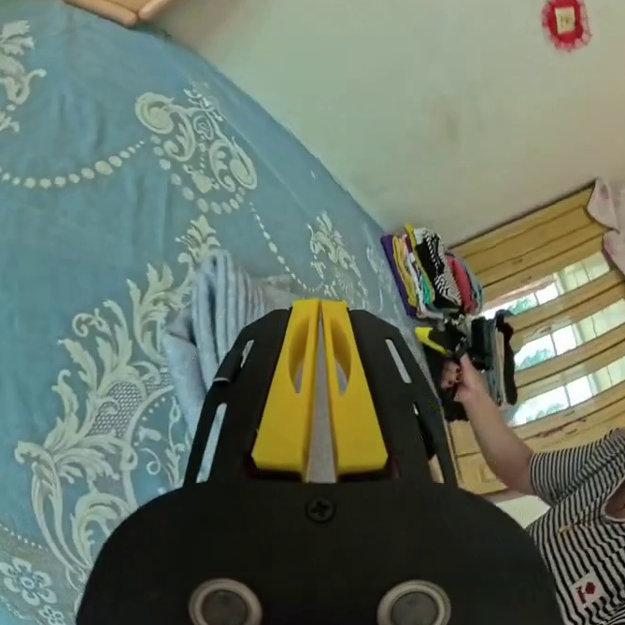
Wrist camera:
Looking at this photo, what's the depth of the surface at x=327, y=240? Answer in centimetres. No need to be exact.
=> I'd estimate 62 centimetres.
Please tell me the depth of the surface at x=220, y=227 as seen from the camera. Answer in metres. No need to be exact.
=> Looks like 0.33 metres.
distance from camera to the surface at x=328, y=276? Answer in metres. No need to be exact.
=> I'd say 0.55 metres.
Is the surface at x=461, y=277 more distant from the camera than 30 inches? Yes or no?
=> yes
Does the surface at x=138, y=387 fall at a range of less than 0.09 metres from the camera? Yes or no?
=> no
